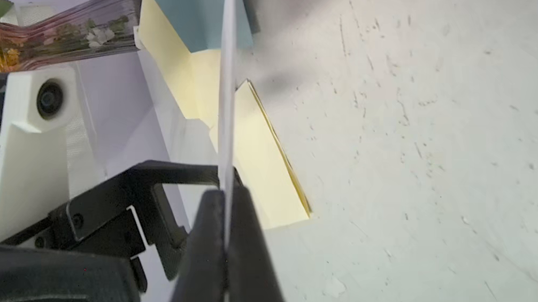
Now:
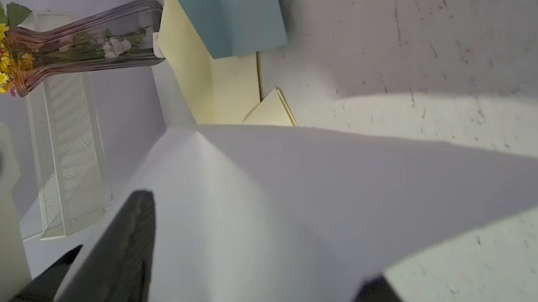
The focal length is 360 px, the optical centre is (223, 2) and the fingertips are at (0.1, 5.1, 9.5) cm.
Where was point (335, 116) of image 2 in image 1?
[296, 109]
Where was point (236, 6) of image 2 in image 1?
[207, 6]
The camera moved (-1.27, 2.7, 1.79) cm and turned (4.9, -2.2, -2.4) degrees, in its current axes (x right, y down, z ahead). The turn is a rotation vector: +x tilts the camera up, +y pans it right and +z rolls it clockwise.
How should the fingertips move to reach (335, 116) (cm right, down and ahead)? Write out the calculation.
Match in image 1: (296, 109)
Lens distortion: small
Without the rotation = (296, 109) rotated by (-4.9, 2.2, 2.4) degrees = (308, 148)
Shift in y = 148 - 116 = 32 px
Pixels from centre = 148 - 2 = 146 px
Depth = (focal length * move down - pixels from centre * move ahead) / shift = (360 * 2.7 - 146 * 1.79) / 32 = (972 - 261.34) / 32 = 710.66 / 32 = 22.2 cm
Right of the camera: about 6.9 cm
Down from the camera: about 6.6 cm
From the fingertips = (right, down, depth) - fingertips = (6.9, 6.6, 22.2) - (0.1, 5.1, 9.5) = (6.8, 1.5, 12.7) cm
Between the fingers? no
